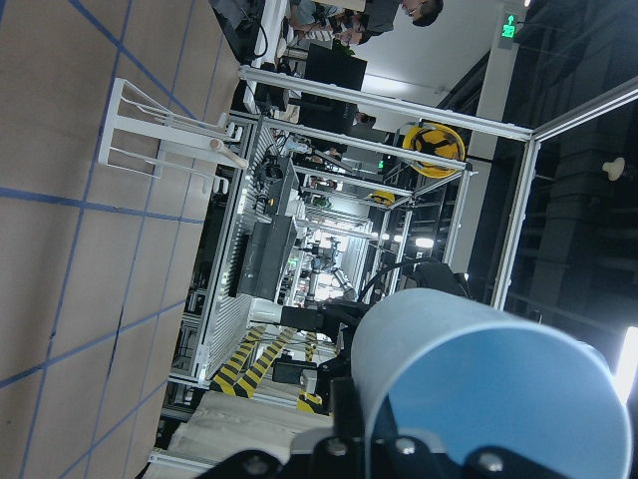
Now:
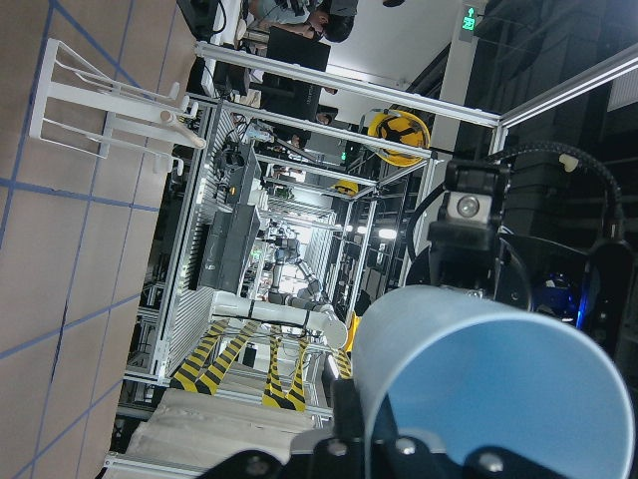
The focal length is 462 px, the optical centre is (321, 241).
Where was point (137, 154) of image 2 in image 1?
[185, 173]
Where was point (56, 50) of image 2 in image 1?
[122, 88]
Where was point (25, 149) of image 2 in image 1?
[94, 173]
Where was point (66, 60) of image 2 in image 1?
[129, 95]
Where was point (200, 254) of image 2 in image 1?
[240, 263]
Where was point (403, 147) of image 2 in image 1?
[437, 159]
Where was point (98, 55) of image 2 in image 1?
[154, 87]
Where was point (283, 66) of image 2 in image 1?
[320, 86]
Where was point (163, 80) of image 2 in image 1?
[210, 103]
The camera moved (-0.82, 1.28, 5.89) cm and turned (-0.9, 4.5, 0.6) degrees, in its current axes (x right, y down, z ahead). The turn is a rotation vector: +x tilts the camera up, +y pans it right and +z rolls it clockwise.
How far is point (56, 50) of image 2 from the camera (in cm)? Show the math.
Same point in image 1: (122, 88)
Lens distortion: small
Corrected for the turn = (122, 88) rotated by (0.9, -4.5, -0.6) degrees = (74, 76)
Shift in y = 76 − 50 = 26 px
Pixels from centre = 76 − 241 = -165 px
Depth = (focal length × move down − pixels from centre × move ahead) ÷ shift = (462 × 1.28 − (-165) × 5.89) ÷ 26 = (591.36 − (-971.85)) ÷ 26 = 1563.21 ÷ 26 = 60.1 cm
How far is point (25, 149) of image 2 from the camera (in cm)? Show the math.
Same point in image 1: (94, 173)
Lens distortion: small
Corrected for the turn = (94, 173) rotated by (0.9, -4.5, -0.6) degrees = (46, 165)
Shift in x = 46 − 25 = 21 px
Pixels from centre = 46 − 321 = -275 px
Depth = (focal length × move right − pixels from centre × move ahead) ÷ shift = (462 × (-0.82) − (-275) × 5.89) ÷ 21 = (-378.84 − (-1619.75)) ÷ 21 = 1240.91 ÷ 21 = 59.1 cm
